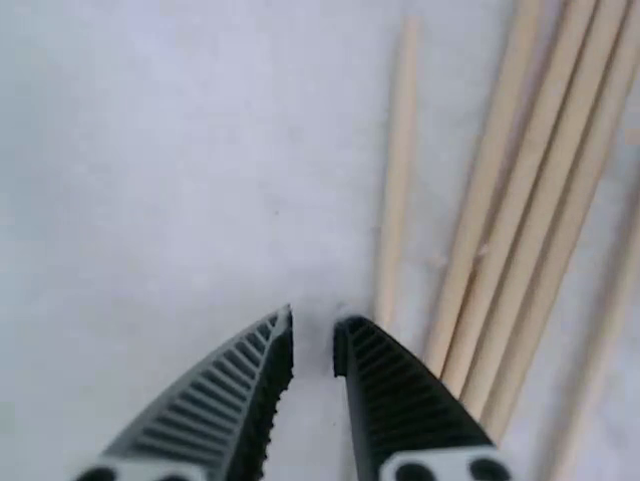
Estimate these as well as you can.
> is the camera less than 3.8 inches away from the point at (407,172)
No
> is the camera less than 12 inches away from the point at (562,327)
Yes
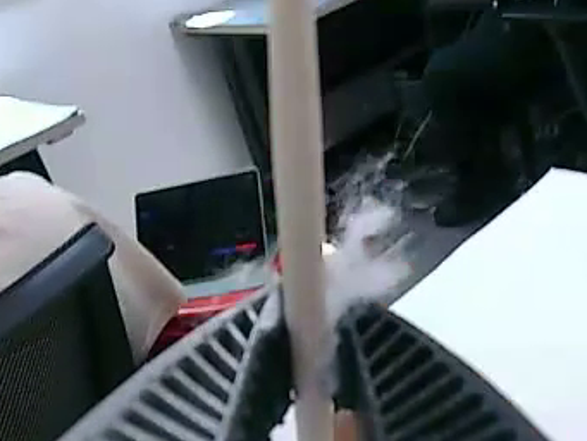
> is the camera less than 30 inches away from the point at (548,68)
No
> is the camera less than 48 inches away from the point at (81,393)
Yes
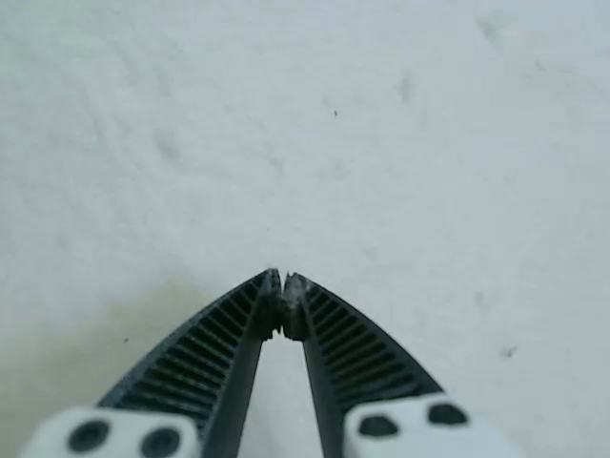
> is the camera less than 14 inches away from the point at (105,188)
Yes
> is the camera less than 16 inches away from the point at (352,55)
Yes
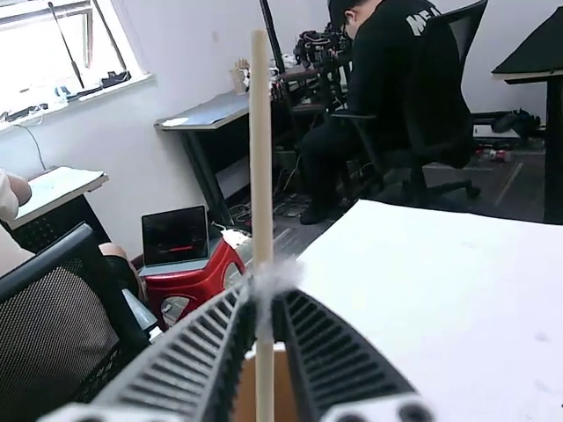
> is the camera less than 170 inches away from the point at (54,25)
Yes
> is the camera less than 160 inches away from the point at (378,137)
Yes
